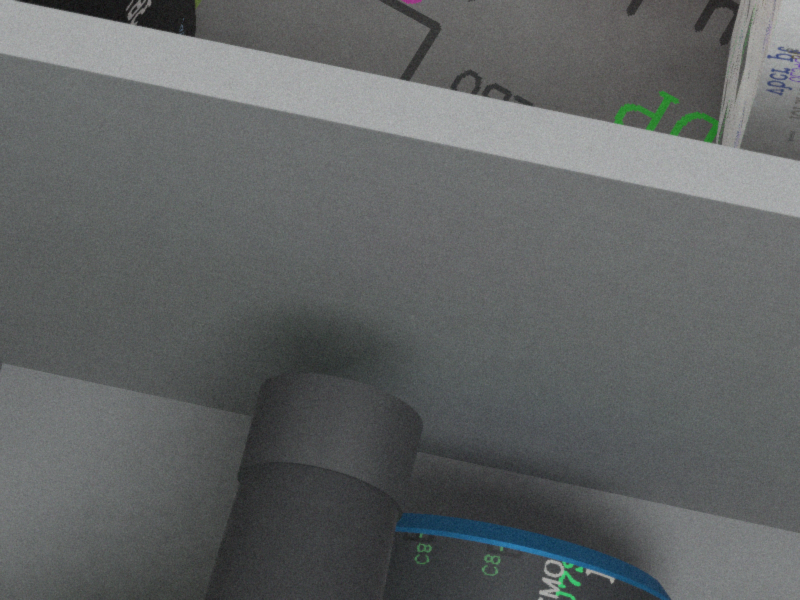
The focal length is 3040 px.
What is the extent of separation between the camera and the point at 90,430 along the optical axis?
2.235ft

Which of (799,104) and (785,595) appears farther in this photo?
(785,595)

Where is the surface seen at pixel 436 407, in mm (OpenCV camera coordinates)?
(8, 22, 635)

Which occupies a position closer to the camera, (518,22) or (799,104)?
(799,104)

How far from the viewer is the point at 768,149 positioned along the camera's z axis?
1.876 feet

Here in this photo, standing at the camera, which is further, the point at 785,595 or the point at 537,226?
the point at 785,595

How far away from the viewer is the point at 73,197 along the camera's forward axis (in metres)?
0.544

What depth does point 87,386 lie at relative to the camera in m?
0.684

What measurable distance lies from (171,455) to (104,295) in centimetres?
8.2

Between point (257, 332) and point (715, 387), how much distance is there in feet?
0.314

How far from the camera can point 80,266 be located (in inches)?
23.19

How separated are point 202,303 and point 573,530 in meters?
0.121

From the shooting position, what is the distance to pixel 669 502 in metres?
0.672

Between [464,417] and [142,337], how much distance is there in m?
0.069

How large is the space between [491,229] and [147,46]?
0.227 ft

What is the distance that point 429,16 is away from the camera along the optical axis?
710 millimetres

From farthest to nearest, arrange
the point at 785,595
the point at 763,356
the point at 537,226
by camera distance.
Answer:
the point at 785,595 > the point at 763,356 > the point at 537,226

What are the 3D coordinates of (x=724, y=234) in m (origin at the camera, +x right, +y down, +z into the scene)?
(0.051, -0.010, 0.482)

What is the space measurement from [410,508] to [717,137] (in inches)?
4.36

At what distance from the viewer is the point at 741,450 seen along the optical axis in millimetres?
613

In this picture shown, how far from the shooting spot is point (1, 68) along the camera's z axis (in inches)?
18.98

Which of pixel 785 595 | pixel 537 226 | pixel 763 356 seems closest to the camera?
pixel 537 226

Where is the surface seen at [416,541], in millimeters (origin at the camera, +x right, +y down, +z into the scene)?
(3, 48, 603)
